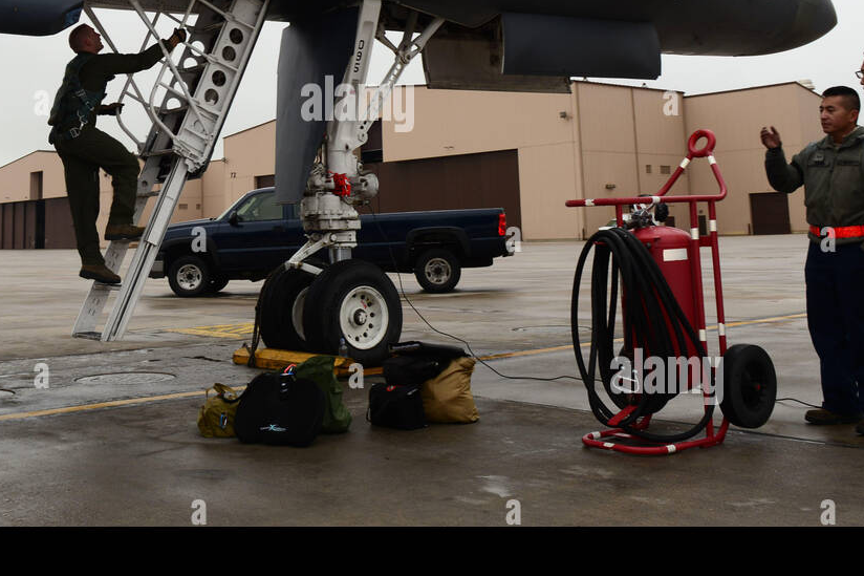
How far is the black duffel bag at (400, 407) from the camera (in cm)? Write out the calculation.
Endpoints: (367, 407), (424, 407)
True span ~ 34.6 cm
Span in pixels = 424 - 367 = 57 px
Focal length ~ 900 px
Distance from the camera = focal length * true span / span in pixels = 900 * 34.6 / 57 = 546.3 cm
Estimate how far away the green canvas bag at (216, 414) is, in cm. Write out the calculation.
Endpoints: (218, 383), (218, 438)
True span ~ 32.6 cm
Span in pixels = 438 - 383 = 55 px
Distance from the camera = focal length * true span / span in pixels = 900 * 32.6 / 55 = 533.5 cm
